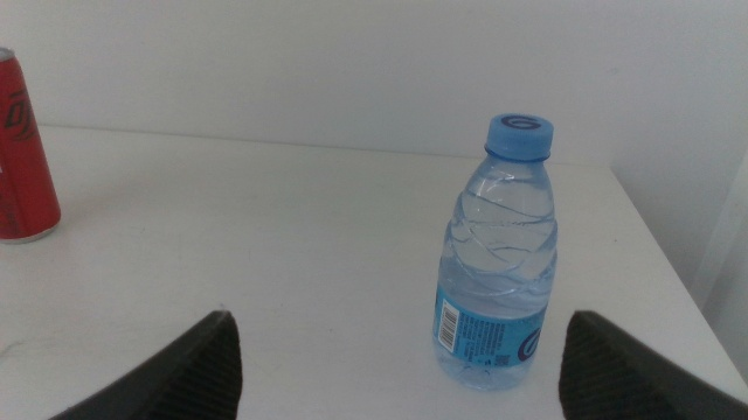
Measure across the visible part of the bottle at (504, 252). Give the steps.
Real size ≈ 5.9 cm
Edges: (444, 240), (555, 262)
Apparent size = sqrt((555 - 444)^2 + (262 - 240)^2) = 113 px
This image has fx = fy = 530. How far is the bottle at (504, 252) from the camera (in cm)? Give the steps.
Distance = focal length * real size / apparent size = 530 * 5.9 / 113 = 27.7 cm
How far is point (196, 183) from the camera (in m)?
0.529
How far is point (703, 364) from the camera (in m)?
0.338
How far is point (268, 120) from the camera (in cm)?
63.6
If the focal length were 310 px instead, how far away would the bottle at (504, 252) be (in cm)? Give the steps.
Distance = focal length * real size / apparent size = 310 * 5.9 / 113 = 16.2 cm
